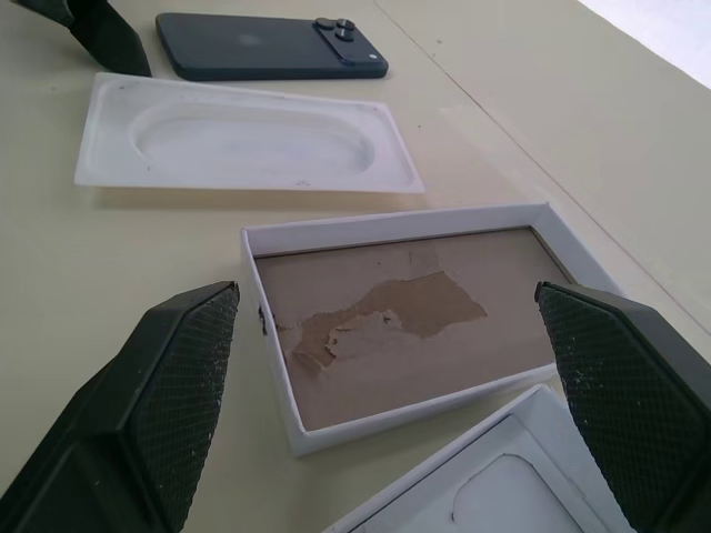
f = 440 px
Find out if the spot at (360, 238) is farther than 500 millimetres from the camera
no
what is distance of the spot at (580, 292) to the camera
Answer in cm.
8.5 centimetres from the camera.
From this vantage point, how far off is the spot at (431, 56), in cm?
Somewhere near 41.0 centimetres.
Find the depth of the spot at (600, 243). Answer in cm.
Maybe 28.1 centimetres.
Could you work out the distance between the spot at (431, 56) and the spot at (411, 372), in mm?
Estimated: 333 millimetres.
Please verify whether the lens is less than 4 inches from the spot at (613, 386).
yes
